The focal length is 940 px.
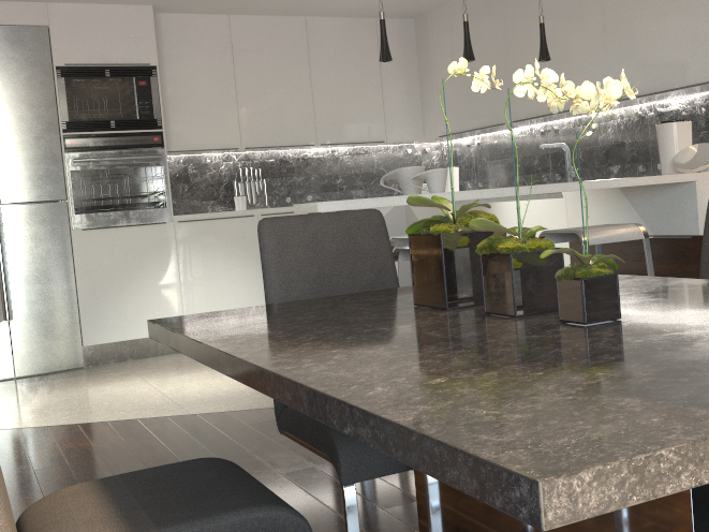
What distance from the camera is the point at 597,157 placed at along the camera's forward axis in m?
6.32

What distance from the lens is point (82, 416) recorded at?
5.09 m

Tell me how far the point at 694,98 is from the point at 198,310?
3.80 m

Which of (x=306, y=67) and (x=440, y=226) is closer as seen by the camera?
(x=440, y=226)

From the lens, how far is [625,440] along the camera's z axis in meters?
0.80

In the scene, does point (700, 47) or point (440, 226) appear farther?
point (700, 47)

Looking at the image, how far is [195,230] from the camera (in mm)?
7064

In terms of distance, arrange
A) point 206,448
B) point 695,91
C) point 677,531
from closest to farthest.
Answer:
1. point 677,531
2. point 206,448
3. point 695,91

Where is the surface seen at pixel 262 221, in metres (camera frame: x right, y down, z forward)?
(-0.25, -0.12, 2.60)

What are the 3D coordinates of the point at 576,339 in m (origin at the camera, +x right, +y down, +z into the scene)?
(0.32, 0.11, 1.35)

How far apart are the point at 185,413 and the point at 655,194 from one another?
2.67 metres

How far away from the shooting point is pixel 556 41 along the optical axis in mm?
6085

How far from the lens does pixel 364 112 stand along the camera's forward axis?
307 inches

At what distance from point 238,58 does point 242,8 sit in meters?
0.41

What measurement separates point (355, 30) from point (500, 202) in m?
2.31

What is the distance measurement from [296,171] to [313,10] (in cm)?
134

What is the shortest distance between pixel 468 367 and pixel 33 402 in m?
4.89

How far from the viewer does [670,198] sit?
4707mm

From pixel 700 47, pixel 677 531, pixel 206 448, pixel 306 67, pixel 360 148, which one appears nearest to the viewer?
pixel 677 531

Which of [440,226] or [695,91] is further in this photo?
[695,91]

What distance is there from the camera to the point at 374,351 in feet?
4.67

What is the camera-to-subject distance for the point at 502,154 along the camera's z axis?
748 centimetres

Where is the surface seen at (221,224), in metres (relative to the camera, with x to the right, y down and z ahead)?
(-0.97, -0.31, 7.13)
